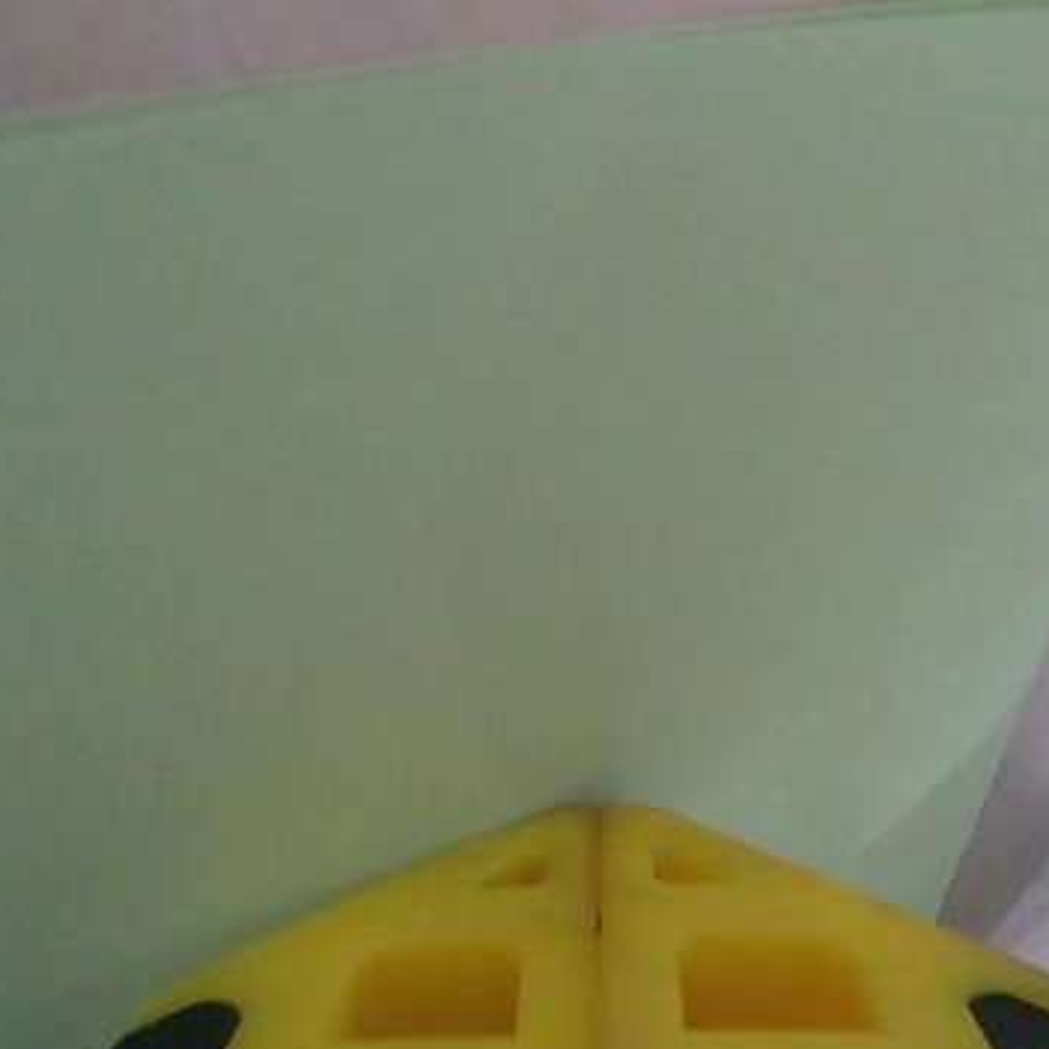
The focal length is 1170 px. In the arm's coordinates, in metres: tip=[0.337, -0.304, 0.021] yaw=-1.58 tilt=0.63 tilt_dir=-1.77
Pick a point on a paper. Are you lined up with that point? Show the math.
Paper: pixel (222, 502)
Where the gripper would land if lowered vertically: (583, 859)
Offset right in the image ≈ -0.022 m
Offset up in the image ≈ 0.045 m
Image right, in the arm's axes = (cos(yaw), sin(yaw)) = (cos(-1.58), sin(-1.58)) = (-0.009, -1.000)
Image up, in the arm's axes = (-sin(yaw), cos(yaw)) = (1.000, -0.009)
Move = offset right × image right + offset up × image up = -0.022 × (-0.009, -1.000) + 0.045 × (1.000, -0.009) = (0.045, 0.022) m
New position = tip + move = (0.337, -0.304) + (0.045, 0.022) = (0.382, -0.282) m
Distance to move = √(0.045² + 0.022²) = 0.050 m
Lined up (within 0.02 m)? 0.050 ≥ 0.02, so no
